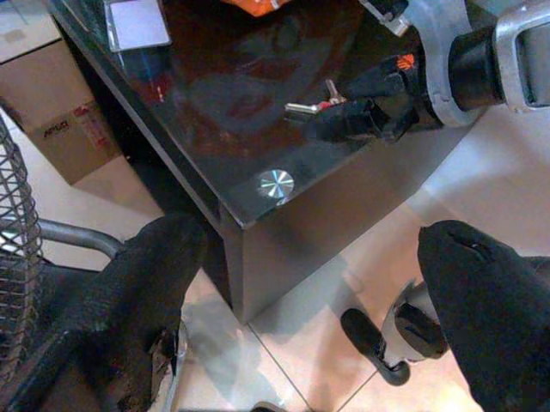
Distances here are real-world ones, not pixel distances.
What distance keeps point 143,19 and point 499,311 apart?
0.420 m

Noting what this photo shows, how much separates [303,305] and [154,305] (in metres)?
0.712

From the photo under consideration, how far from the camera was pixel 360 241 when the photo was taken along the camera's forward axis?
80.8cm

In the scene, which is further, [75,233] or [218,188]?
[75,233]

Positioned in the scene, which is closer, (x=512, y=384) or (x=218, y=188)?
(x=512, y=384)

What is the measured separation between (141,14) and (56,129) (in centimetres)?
50.4

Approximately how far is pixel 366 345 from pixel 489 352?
2.211 ft

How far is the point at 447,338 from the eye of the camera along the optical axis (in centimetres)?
8.5

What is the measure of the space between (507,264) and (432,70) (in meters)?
0.171

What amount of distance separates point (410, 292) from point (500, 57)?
345 mm

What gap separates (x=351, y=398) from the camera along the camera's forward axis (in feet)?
2.237

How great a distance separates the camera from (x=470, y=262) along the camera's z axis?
0.257 ft

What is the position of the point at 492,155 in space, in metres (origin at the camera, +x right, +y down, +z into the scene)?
(0.450, -0.107, 0.713)

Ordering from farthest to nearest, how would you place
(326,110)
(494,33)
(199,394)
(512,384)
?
1. (199,394)
2. (326,110)
3. (494,33)
4. (512,384)

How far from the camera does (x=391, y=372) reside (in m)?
0.668

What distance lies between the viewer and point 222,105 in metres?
0.335

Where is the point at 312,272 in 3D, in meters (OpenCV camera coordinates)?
(0.079, 0.143, 0.759)

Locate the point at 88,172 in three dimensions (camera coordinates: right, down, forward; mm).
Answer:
(-461, -86, 845)

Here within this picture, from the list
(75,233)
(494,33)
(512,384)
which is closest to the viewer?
(512,384)

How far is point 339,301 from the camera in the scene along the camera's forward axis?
2.484 feet

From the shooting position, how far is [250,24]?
15.06 inches

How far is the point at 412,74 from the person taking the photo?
21.7cm

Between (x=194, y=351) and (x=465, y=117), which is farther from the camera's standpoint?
(x=194, y=351)
